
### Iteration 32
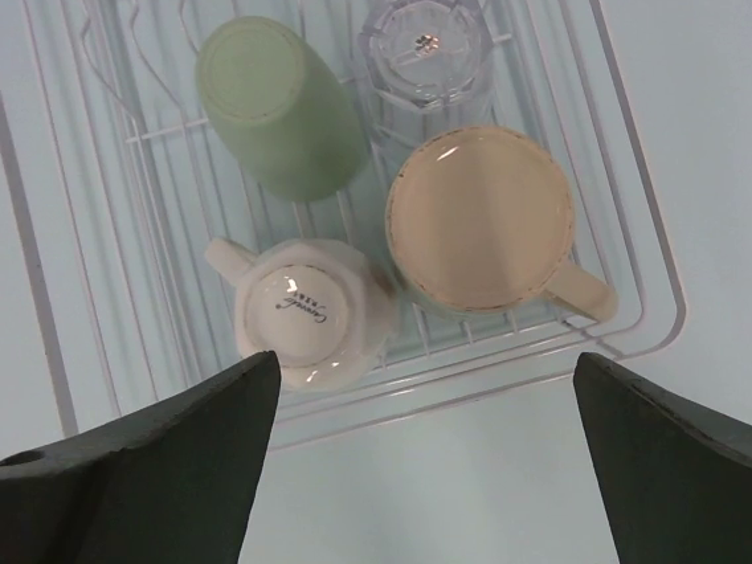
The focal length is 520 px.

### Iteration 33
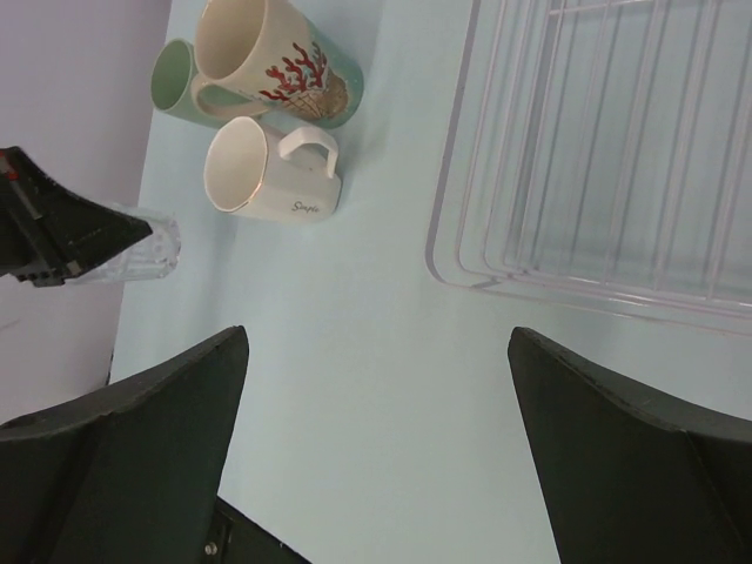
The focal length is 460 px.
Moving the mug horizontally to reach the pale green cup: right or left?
left
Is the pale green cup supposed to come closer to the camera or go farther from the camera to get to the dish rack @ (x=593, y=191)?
closer
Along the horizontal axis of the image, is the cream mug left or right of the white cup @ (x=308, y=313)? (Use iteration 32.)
right
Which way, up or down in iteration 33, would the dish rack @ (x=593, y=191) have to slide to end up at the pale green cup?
up
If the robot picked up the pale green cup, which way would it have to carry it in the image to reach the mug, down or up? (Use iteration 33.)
down
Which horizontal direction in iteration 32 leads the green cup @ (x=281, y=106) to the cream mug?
right
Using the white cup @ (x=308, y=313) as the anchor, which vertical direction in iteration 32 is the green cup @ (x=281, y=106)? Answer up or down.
up
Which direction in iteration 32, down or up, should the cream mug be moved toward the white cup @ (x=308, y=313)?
down
